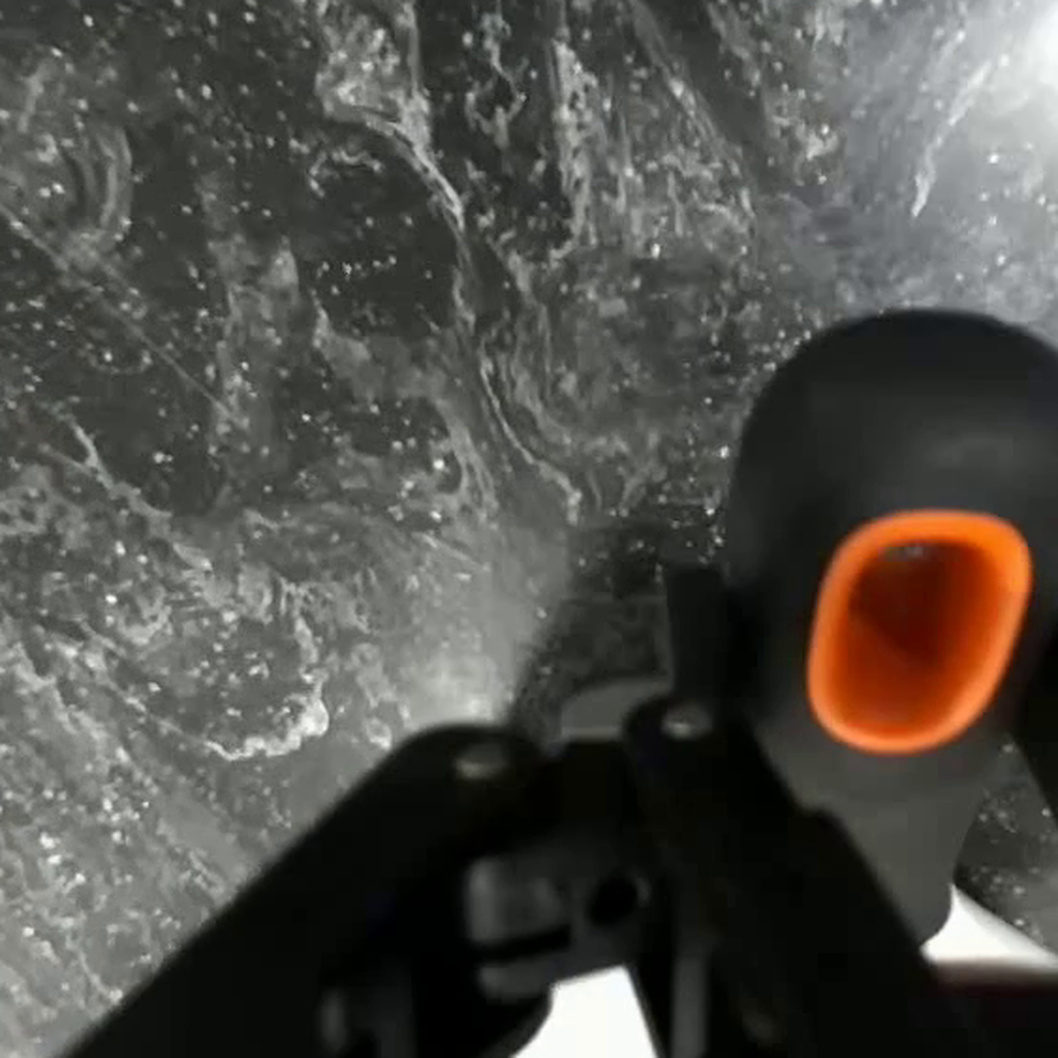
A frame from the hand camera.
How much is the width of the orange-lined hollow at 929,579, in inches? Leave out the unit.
0.9
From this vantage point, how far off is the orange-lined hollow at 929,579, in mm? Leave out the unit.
149
